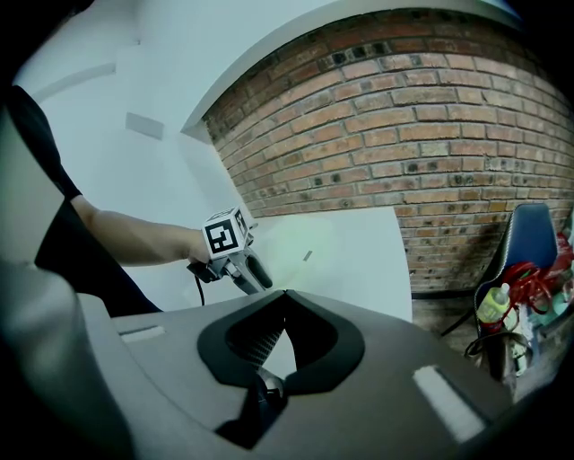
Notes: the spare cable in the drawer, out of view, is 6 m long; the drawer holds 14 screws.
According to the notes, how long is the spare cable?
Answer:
6 m
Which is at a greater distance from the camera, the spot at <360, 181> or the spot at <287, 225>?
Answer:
The spot at <287, 225> is further.
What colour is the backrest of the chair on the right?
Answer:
The chair's backrest is blue.
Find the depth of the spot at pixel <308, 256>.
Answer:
The camera is 43.9 centimeters from the spot at pixel <308, 256>.
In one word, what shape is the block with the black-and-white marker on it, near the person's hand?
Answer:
Cube
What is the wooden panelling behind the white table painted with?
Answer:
It's bare brick, not wooden panelling.
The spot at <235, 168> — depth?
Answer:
It's roughly 70.0 centimeters from the lens.
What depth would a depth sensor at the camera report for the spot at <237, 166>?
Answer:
I'd say 68.8 centimeters.
